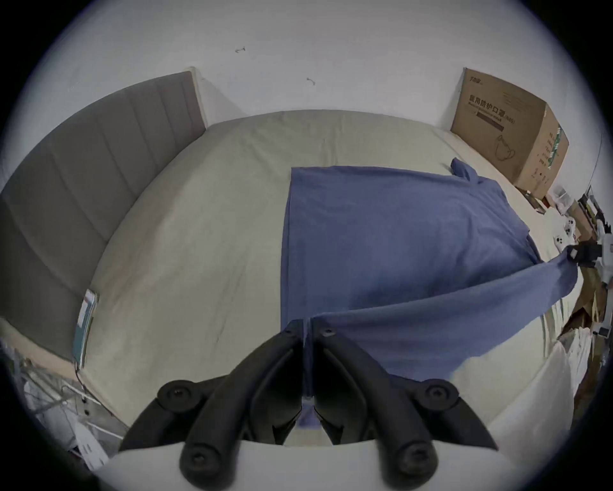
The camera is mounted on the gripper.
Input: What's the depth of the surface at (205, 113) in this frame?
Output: Around 72.3cm.
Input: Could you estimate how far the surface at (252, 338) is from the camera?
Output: Around 17.7cm.
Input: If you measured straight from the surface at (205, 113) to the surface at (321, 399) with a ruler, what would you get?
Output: Around 118.2cm.
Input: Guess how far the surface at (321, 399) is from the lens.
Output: Around 7.8cm.
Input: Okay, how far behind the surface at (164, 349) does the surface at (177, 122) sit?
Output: Around 34.1cm.
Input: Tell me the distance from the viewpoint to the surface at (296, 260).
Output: Around 23.5cm.
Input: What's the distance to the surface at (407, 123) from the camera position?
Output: Around 68.3cm.
